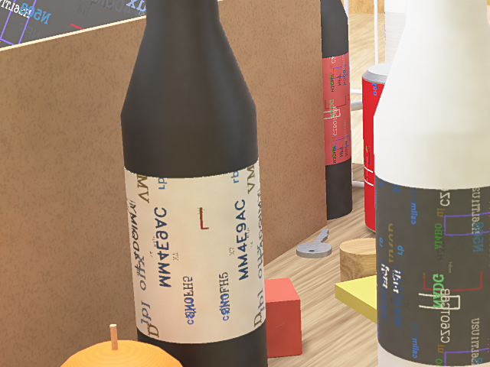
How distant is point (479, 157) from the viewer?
0.445 m

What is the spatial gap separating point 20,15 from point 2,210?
208 millimetres

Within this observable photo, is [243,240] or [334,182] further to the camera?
[334,182]

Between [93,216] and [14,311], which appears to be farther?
[93,216]

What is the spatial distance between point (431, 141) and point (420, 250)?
0.148 ft

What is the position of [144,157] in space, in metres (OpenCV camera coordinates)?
(-0.043, -0.011, 0.488)

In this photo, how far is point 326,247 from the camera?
0.739m

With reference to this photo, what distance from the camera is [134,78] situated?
0.493 meters

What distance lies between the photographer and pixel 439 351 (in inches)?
18.37

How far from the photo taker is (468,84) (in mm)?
444

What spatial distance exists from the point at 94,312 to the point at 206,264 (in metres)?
0.095

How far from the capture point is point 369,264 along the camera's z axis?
0.668m

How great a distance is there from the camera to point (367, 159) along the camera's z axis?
0.758 metres

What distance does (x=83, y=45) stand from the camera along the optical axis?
538 millimetres

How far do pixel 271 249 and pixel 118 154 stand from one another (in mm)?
183

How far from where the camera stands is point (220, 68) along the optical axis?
48.6 cm

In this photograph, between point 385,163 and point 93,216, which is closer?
point 385,163

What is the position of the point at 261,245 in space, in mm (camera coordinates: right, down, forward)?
(7, 28, 517)

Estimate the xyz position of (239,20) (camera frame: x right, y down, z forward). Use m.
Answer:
(-0.003, -0.095, 0.665)

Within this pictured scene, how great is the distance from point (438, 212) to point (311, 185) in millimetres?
321

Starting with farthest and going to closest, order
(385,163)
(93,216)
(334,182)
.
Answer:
(334,182) > (93,216) > (385,163)

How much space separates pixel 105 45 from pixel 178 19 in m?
0.083

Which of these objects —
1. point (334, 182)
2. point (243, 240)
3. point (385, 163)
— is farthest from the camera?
point (334, 182)
